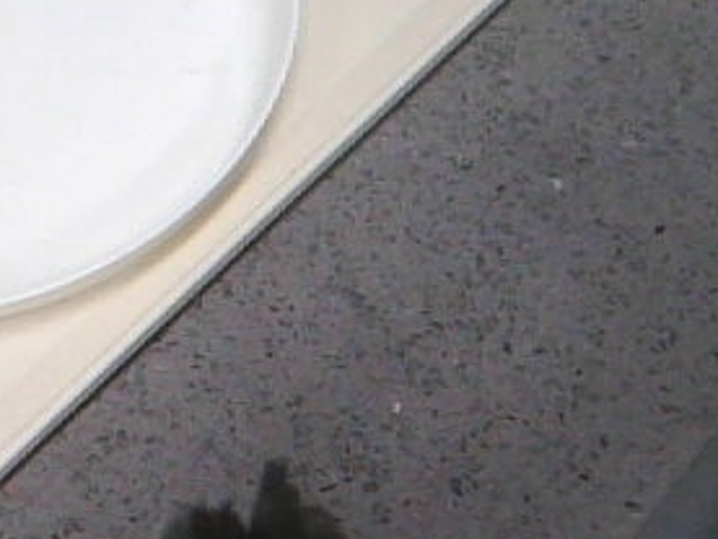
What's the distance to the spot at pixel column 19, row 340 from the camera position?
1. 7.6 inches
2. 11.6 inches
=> 2
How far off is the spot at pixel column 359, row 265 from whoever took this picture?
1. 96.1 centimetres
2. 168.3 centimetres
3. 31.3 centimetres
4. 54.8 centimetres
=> 3
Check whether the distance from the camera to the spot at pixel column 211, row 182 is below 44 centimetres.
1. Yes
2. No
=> 1
